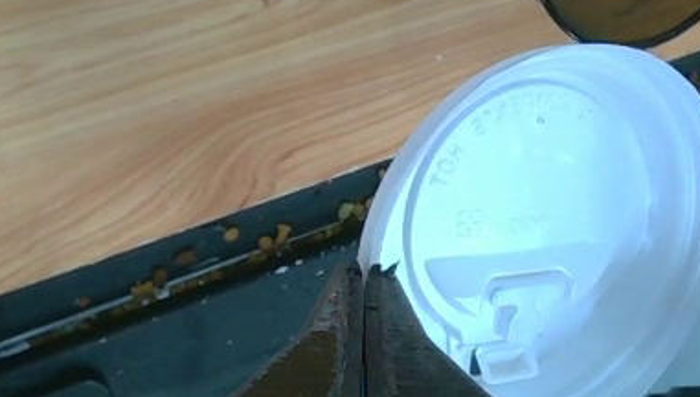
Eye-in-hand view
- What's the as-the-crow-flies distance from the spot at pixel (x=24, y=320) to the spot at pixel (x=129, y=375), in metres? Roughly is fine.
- 0.05 metres
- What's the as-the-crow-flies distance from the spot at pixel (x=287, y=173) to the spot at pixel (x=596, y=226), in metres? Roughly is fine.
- 0.17 metres
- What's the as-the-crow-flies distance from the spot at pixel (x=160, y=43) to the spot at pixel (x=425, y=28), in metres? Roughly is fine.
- 0.10 metres
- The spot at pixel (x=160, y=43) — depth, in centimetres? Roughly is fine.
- 28 centimetres
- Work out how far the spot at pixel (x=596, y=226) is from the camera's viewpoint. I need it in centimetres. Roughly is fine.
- 18 centimetres
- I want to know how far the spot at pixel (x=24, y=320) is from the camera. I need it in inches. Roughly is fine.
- 13 inches
